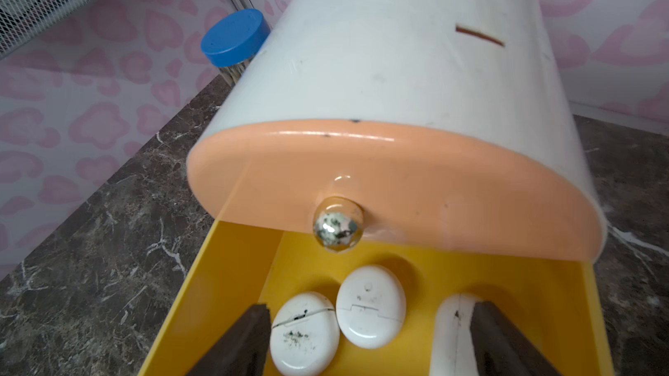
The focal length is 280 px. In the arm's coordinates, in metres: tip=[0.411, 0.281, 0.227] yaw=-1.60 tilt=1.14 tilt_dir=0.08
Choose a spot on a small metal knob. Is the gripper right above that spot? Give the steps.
Small metal knob: pixel (338, 225)
Spot straight below the gripper: (407, 356)
Gap right in the image: about -0.013 m
Gap up in the image: about 0.034 m
Image right, in the arm's axes = (cos(yaw), sin(yaw)) = (cos(-1.60), sin(-1.60)) = (-0.029, -1.000)
Image up, in the arm's axes = (-sin(yaw), cos(yaw)) = (1.000, -0.029)
Move = gap right * image right + gap up * image up = -0.013 * (-0.029, -1.000) + 0.034 * (1.000, -0.029) = (0.034, 0.012) m
New position = tip + move = (0.411, 0.281) + (0.034, 0.012) = (0.445, 0.293) m
Length of the move = sqrt(0.034^2 + 0.012^2) = 0.036 m
Lined up (within 0.02 m)? 0.036 >= 0.02, so no
